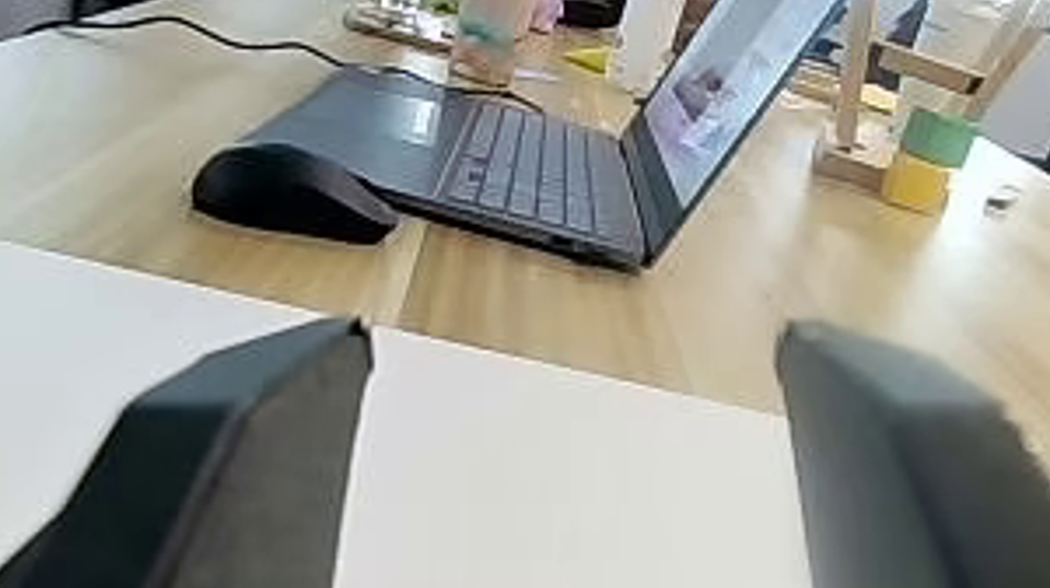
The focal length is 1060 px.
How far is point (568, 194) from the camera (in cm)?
62.3
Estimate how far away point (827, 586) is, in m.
0.084
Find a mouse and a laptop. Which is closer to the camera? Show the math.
Mouse: pixel (278, 187), depth ~ 47.1 cm
Laptop: pixel (463, 159), depth ~ 62.4 cm
Depths: 47.1 < 62.4
Closer to the camera: mouse
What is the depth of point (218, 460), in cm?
6.9
